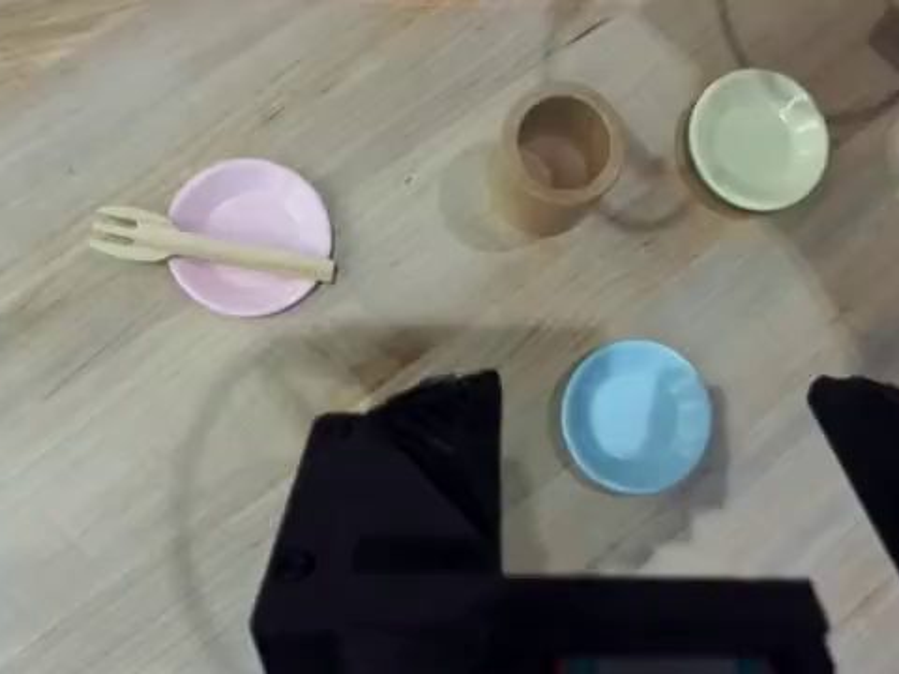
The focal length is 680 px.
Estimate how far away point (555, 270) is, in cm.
36.4
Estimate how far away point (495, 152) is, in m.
0.366
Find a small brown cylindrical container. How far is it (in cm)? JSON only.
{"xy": [562, 152], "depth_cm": 35.9}
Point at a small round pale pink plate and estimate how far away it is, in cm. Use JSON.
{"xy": [250, 234], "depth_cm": 34.1}
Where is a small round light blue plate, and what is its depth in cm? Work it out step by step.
Pixel: (637, 416)
Edge pixels: (635, 341), (635, 495)
Size in pixels = 495 - 341 = 154 px
Physical size ~ 7.9 cm
Depth = focal length * physical size / size in pixels = 680 * 7.9 / 154 = 34.9 cm
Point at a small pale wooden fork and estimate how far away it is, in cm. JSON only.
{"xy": [206, 249], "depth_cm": 32.7}
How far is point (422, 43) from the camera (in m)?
0.366
